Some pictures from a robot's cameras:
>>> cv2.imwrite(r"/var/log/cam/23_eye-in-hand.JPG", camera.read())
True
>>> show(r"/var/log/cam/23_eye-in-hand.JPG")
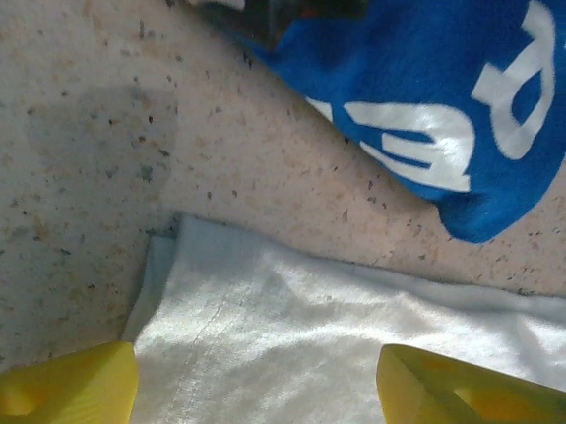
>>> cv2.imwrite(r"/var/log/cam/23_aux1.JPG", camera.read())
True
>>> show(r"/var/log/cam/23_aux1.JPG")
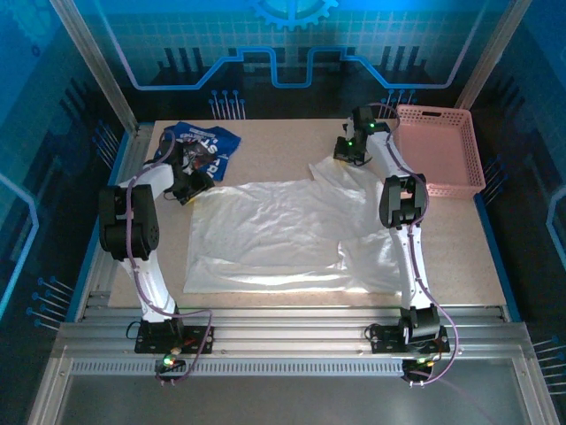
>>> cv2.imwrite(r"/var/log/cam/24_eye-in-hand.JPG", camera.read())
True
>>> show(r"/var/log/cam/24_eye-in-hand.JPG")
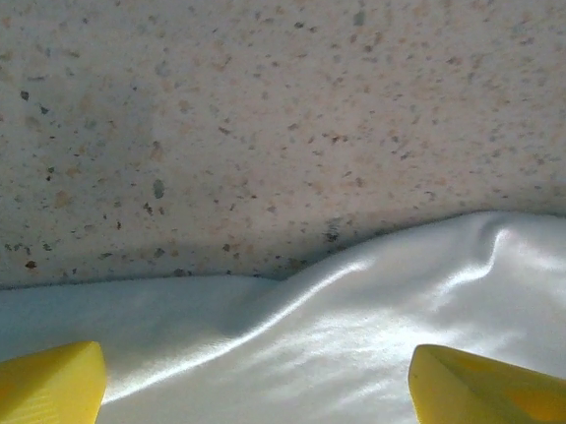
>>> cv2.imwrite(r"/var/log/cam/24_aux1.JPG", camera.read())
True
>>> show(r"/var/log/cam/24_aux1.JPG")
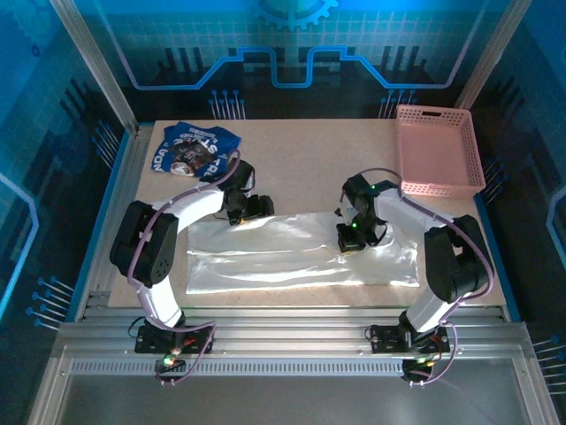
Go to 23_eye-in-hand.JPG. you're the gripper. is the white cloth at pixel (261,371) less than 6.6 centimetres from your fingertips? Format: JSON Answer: {"answer": true}
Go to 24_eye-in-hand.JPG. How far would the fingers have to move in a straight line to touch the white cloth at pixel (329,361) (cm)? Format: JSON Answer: {"answer_cm": 7.0}
